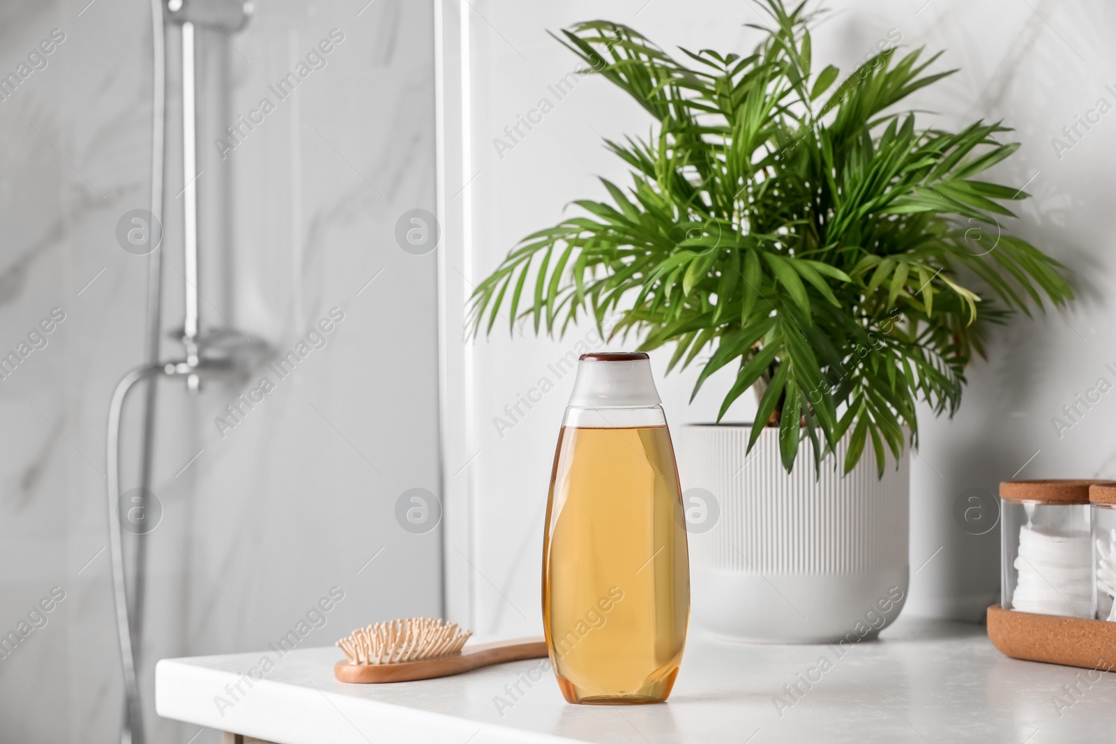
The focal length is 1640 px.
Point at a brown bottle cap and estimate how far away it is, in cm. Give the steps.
Pixel: (614, 356)
Edge pixels: (578, 357), (650, 357)
Apparent size = 650 - 578 = 72 px
Physical size ≈ 4.1 cm
Distance = focal length * physical size / apparent size = 1640 * 4.1 / 72 = 93.4 cm
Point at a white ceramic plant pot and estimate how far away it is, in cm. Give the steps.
Pixel: (792, 539)
Edge pixels: (682, 485), (905, 597)
Apparent size = sqrt((905 - 682)^2 + (597 - 485)^2) = 250 px
Physical size ≈ 17.8 cm
Distance = focal length * physical size / apparent size = 1640 * 17.8 / 250 = 116.8 cm
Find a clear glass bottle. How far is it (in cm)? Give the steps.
Pixel: (616, 541)
Edge pixels: (613, 353), (616, 702)
Apparent size = sqrt((616 - 613)^2 + (702 - 353)^2) = 349 px
Physical size ≈ 20.1 cm
Distance = focal length * physical size / apparent size = 1640 * 20.1 / 349 = 94.5 cm
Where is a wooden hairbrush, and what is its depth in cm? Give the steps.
Pixel: (423, 652)
Edge pixels: (334, 667), (546, 647)
Apparent size = sqrt((546 - 334)^2 + (667 - 647)^2) = 213 px
Physical size ≈ 13.6 cm
Distance = focal length * physical size / apparent size = 1640 * 13.6 / 213 = 104.7 cm
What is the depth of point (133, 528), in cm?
146.6
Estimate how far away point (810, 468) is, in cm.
116.0
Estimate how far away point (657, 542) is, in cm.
94.4
